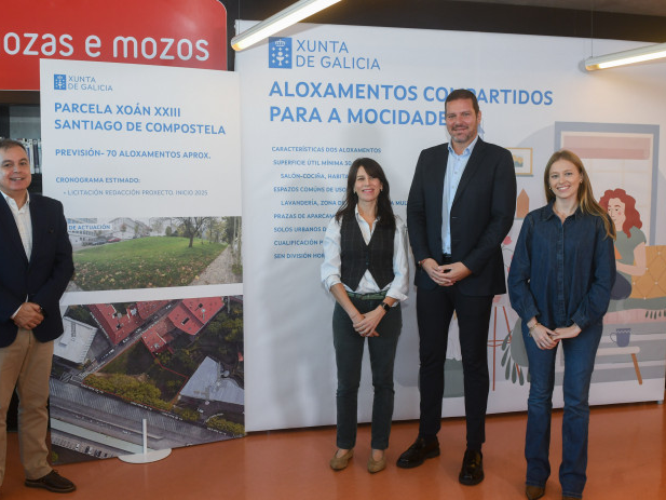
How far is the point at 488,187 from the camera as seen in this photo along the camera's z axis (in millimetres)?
3379

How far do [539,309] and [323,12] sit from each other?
2.56 metres

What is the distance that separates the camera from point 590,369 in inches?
120

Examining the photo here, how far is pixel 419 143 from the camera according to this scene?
428cm

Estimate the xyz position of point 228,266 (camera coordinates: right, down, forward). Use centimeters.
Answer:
(-66, 10, 387)

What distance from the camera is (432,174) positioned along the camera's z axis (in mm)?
3528

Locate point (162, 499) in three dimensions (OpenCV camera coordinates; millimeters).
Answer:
(-883, 1290, 3149)

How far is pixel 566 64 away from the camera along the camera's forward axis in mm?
4535

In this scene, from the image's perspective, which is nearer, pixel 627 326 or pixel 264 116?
pixel 264 116

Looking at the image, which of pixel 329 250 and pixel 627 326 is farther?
pixel 627 326

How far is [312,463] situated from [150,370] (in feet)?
3.69

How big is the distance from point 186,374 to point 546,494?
217 cm

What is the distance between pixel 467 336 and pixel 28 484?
2.53m

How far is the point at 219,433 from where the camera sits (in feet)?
12.9

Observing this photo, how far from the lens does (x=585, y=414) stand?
307 cm

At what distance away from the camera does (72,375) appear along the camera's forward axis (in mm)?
3541

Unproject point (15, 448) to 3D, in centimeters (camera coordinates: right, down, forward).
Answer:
(-204, 128, 388)

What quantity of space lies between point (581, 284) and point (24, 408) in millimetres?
2925

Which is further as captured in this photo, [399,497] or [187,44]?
[187,44]

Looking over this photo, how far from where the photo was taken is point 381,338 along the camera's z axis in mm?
3372

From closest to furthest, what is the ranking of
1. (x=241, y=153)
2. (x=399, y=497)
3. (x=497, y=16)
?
(x=399, y=497), (x=241, y=153), (x=497, y=16)

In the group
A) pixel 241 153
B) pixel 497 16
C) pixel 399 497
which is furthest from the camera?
pixel 497 16

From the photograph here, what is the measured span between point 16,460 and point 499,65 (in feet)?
13.4
